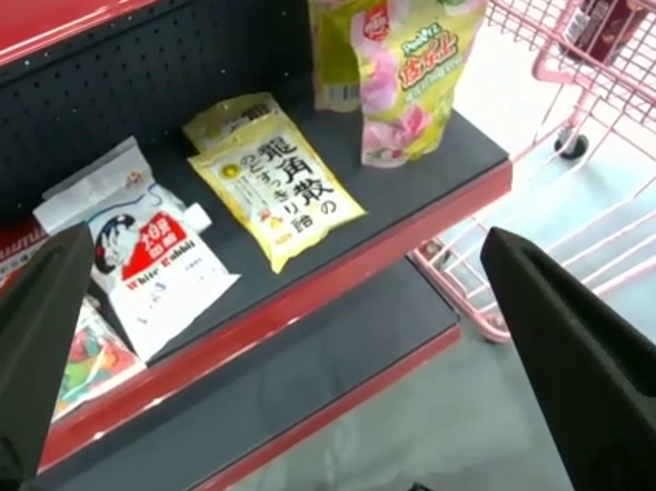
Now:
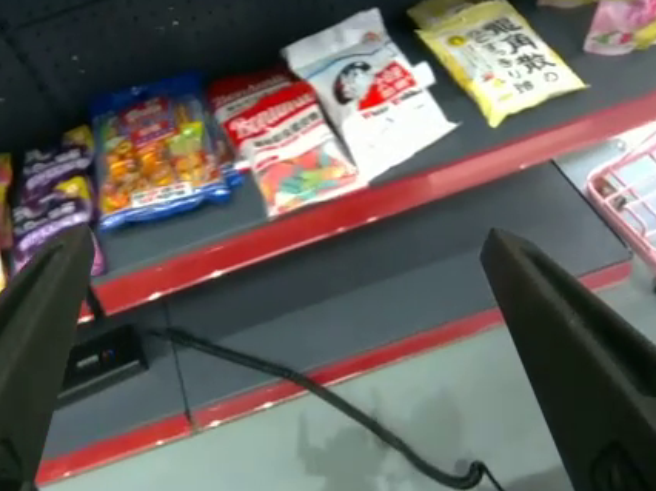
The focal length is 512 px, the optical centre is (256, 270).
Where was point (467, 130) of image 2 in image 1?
[249, 279]
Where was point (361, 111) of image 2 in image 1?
[126, 280]
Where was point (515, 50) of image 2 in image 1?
[290, 178]
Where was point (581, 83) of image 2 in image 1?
[360, 210]
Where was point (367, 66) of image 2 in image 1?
[130, 220]
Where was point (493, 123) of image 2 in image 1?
[276, 268]
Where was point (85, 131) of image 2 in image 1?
out of view
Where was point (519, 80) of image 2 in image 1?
[297, 216]
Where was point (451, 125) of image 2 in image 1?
[232, 277]
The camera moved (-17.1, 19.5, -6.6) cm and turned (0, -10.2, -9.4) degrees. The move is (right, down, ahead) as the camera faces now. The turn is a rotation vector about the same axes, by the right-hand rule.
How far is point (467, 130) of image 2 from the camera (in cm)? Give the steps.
In image 1: (249, 279)
Lens distortion: small
Without the rotation = (249, 279) rotated by (0, 10.2, 9.4) degrees = (339, 285)
Shift in y = 285 - 130 = 155 px
Pixels from centre = 285 - 270 = 15 px
Depth = (focal length * move down - pixels from centre * move ahead) / shift = (512 * 19.5 - 15 * (-6.6)) / 155 = (9984 - (-99)) / 155 = 10083 / 155 = 65.1 cm
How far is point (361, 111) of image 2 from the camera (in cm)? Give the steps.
In image 1: (126, 280)
Lens distortion: small
Without the rotation = (126, 280) rotated by (0, 10.2, 9.4) degrees = (219, 266)
Shift in y = 266 - 111 = 155 px
Pixels from centre = 266 - 270 = -4 px
Depth = (focal length * move down - pixels from centre * move ahead) / shift = (512 * 19.5 - (-4) * (-6.6)) / 155 = (9984 - 26.4) / 155 = 9957.6 / 155 = 64.2 cm
